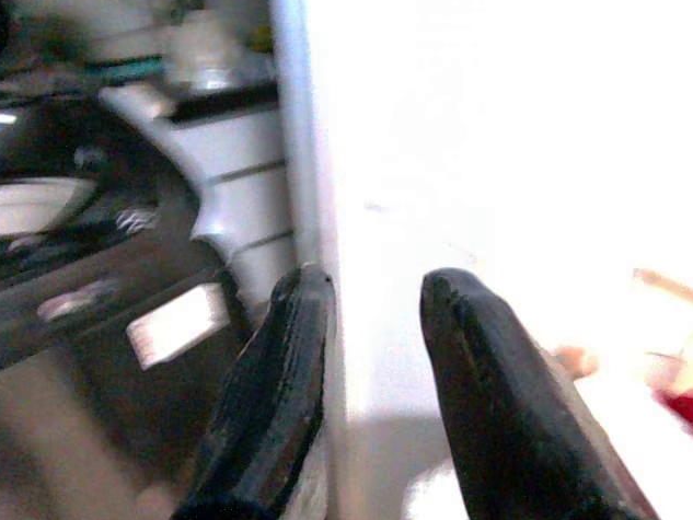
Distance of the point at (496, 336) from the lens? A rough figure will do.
7 centimetres
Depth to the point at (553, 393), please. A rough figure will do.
6 centimetres
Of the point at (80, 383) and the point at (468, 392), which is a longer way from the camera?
the point at (80, 383)
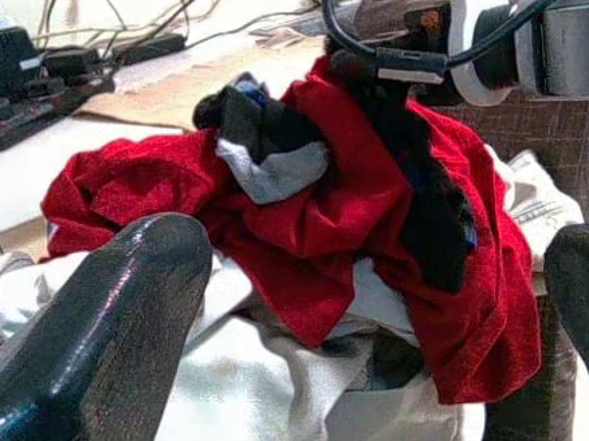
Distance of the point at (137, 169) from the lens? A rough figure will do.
35 centimetres
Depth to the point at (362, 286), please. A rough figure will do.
32 centimetres
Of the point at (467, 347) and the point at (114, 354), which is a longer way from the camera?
the point at (467, 347)
